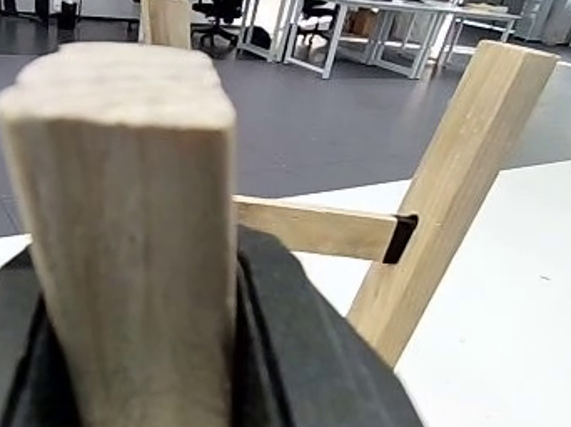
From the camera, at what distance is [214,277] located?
60mm

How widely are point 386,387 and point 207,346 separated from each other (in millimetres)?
22

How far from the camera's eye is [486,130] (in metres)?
0.18

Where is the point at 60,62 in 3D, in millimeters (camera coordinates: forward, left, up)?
(60, 28, 19)

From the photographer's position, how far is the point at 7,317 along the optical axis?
57 mm

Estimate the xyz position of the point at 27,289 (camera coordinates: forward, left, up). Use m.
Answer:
(0.062, 0.034, -0.010)

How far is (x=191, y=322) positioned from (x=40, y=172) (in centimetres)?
2.6

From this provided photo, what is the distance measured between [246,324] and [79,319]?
0.02 m

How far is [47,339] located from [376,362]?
40 millimetres

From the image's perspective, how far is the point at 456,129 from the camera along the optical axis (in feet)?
0.64

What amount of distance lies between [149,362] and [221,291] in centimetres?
1.4

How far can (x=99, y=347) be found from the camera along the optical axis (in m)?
0.06

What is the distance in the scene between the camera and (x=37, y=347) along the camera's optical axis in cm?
5.5

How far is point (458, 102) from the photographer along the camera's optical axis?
0.639ft

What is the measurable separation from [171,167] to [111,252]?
13mm

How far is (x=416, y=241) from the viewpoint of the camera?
0.669 feet

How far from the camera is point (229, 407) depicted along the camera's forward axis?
0.230 feet

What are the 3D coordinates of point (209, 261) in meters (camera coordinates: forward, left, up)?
(0.059, 0.009, -0.006)
